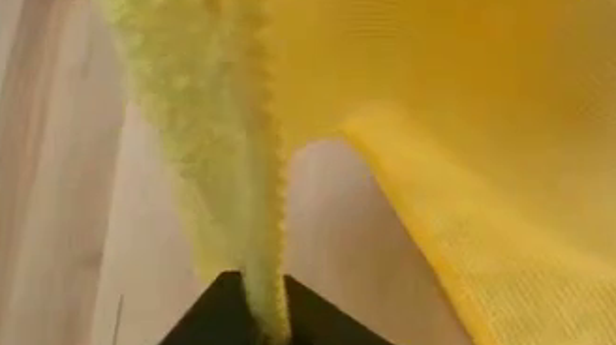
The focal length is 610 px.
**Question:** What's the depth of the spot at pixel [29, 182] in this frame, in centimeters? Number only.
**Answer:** 26.5

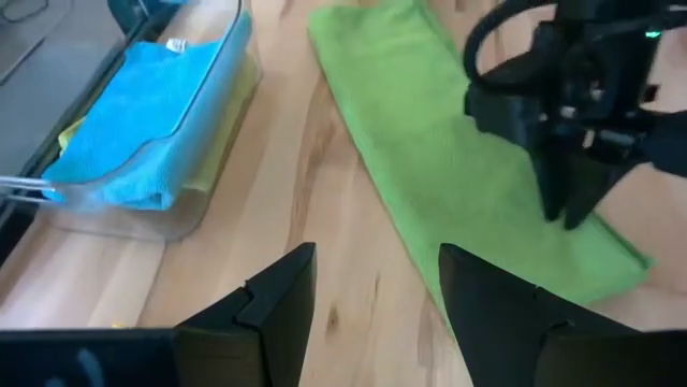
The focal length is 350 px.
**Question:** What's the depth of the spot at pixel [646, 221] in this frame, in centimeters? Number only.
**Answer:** 27.2

